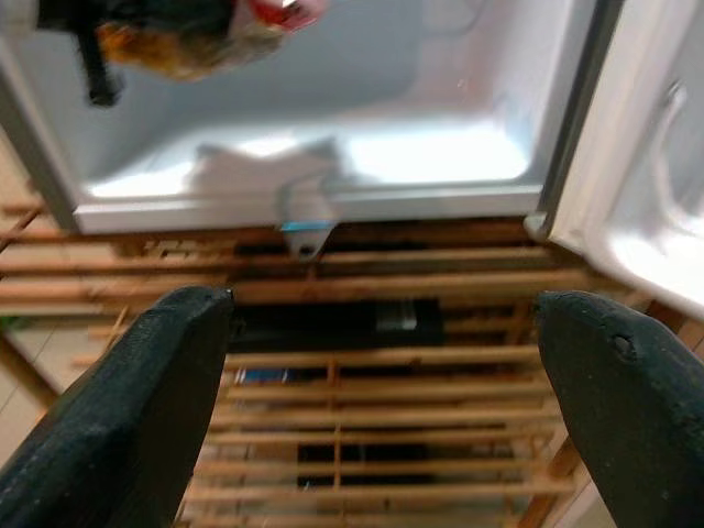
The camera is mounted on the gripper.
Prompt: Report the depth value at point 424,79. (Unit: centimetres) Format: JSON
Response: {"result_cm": 46.6}

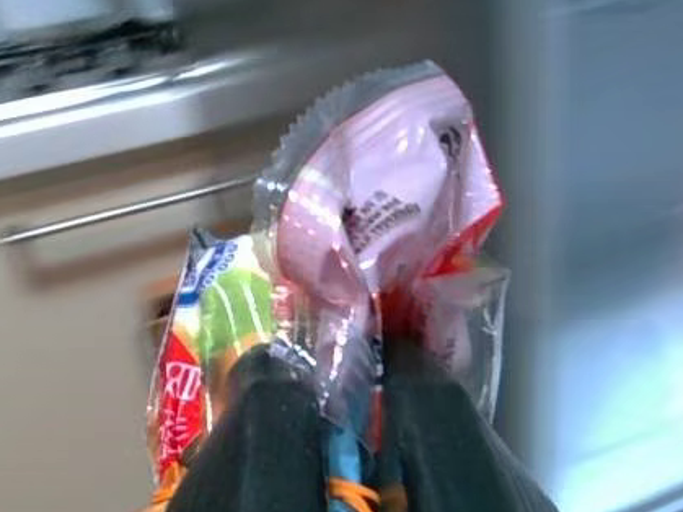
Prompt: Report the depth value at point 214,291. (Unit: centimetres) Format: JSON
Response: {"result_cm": 11.4}

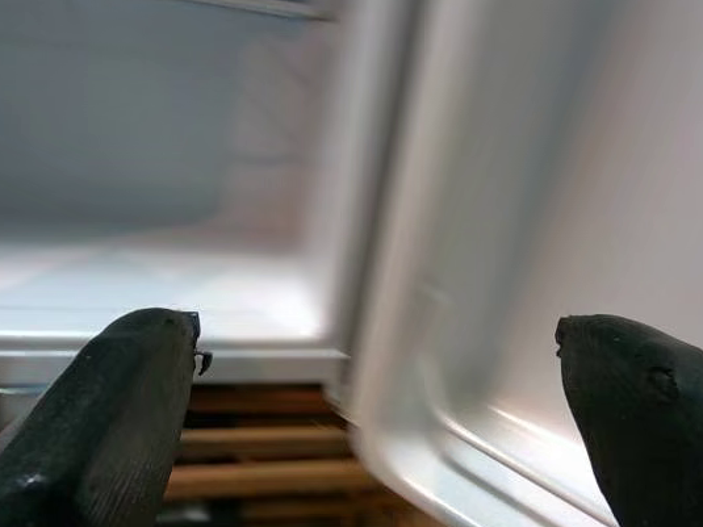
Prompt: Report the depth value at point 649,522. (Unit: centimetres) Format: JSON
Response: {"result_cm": 7.4}

